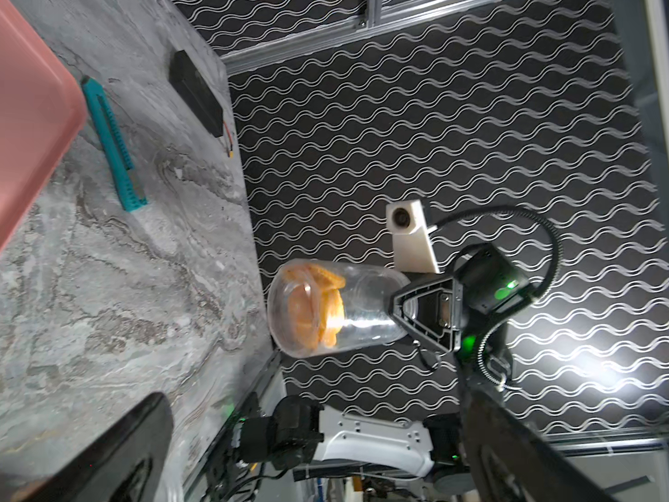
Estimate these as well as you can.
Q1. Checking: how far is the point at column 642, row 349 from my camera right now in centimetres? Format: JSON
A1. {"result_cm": 72.3}

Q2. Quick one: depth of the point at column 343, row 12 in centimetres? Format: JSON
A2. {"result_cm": 72.7}

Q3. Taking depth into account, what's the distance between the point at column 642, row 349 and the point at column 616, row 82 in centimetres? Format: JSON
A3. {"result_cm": 55.9}

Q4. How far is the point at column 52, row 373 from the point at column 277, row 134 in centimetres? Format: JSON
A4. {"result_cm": 67.7}

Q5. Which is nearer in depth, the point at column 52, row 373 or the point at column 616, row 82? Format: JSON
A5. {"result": "point at column 52, row 373"}

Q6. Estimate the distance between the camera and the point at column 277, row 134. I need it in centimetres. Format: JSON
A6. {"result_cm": 79.8}

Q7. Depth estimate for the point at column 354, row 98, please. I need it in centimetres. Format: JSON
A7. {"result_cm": 77.3}

